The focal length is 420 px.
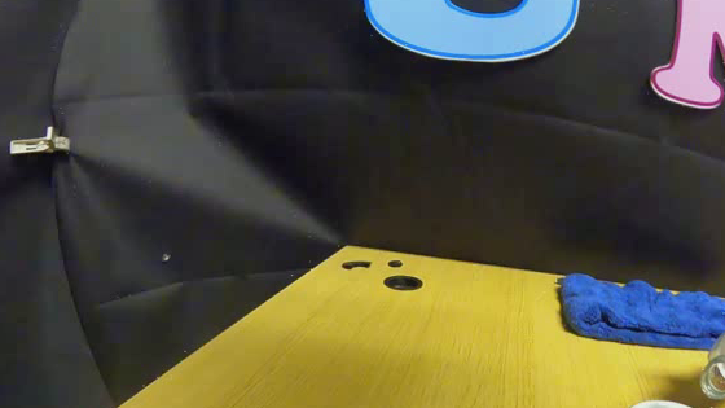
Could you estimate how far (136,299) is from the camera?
1.945 feet

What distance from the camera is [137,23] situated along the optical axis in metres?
0.536

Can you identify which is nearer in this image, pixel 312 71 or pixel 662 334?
pixel 662 334

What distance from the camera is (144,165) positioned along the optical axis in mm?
588

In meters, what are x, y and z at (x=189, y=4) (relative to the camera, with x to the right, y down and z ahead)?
(-0.284, -0.381, 0.563)

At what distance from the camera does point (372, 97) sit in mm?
576

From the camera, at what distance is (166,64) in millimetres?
587

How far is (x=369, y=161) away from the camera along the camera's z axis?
2.022 feet

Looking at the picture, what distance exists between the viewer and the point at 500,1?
0.474 meters

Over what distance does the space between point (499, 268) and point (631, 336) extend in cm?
26.5

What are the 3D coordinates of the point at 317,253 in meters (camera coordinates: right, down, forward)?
(-0.077, 0.093, 0.697)

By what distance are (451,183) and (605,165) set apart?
22.4 cm

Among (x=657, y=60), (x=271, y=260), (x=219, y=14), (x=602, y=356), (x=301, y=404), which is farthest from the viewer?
(x=271, y=260)

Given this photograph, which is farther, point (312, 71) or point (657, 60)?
point (312, 71)

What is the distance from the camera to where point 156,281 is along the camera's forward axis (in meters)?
0.620

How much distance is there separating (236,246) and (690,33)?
2.600ft

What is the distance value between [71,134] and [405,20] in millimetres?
497

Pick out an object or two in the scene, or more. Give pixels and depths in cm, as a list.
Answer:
- blue cloth [642, 312]: 41.3 cm
